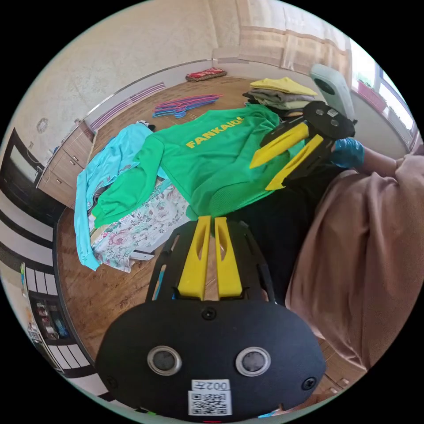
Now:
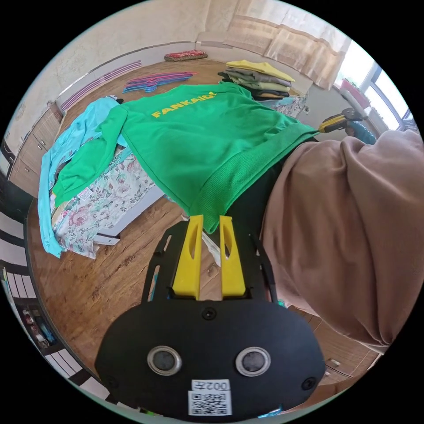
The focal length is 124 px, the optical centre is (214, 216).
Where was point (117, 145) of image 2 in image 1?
[157, 177]
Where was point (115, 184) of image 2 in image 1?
[156, 211]
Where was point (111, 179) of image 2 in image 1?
[151, 207]
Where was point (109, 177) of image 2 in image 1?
[150, 205]
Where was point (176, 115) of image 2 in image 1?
[209, 145]
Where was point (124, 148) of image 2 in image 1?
[164, 179]
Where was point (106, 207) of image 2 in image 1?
[145, 230]
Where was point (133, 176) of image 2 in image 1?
[172, 203]
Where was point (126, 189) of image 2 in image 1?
[165, 215]
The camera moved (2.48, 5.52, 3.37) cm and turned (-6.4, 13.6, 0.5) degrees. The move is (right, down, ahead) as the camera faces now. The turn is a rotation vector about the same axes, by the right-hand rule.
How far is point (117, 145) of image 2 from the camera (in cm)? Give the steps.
Match in image 1: (157, 177)
Lens distortion: too large to triangulate
Depth by eye ≈ 31.1 cm
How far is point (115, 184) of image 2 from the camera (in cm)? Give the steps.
Match in image 1: (156, 211)
Lens distortion: too large to triangulate
Depth by eye ≈ 40.5 cm
